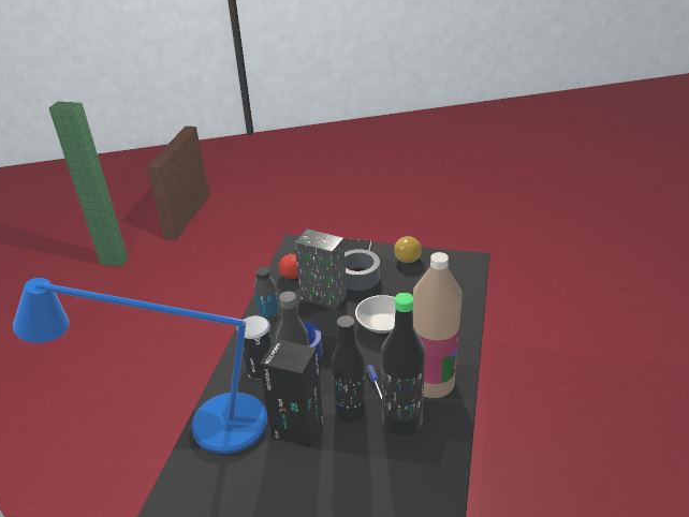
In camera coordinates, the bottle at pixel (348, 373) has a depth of 118 centimeters.
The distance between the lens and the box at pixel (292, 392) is 114 centimeters.
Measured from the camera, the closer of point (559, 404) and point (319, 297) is point (319, 297).
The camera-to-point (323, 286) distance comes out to 150 centimeters.
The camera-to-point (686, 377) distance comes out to 247 centimeters.
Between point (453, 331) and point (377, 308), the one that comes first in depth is point (453, 331).
